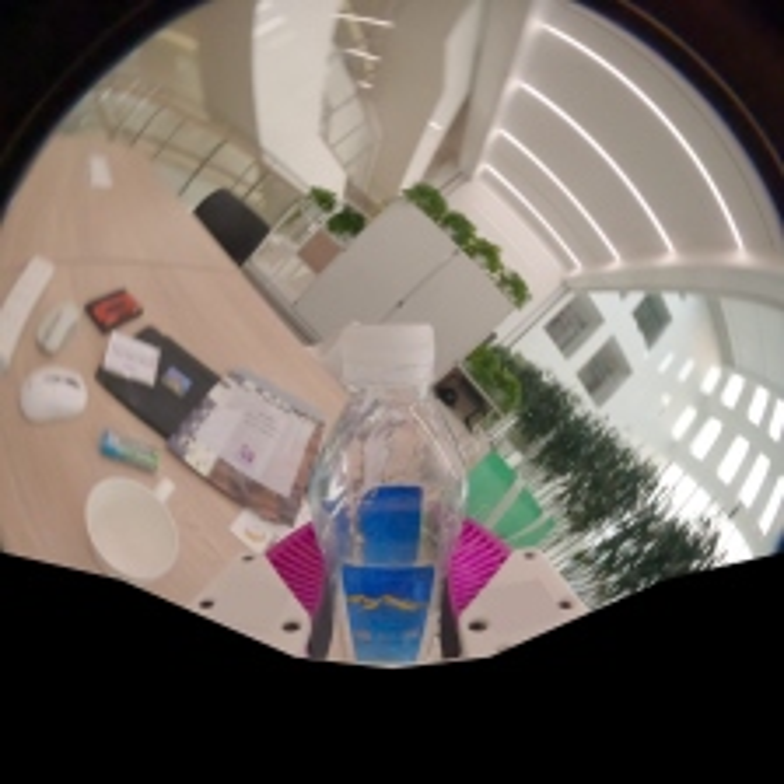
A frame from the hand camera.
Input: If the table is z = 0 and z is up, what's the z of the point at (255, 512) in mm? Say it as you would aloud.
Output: Zero millimetres.
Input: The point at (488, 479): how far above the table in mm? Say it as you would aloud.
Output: Two hundred nine millimetres.
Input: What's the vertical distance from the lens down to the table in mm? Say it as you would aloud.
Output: Three hundred fifty millimetres.
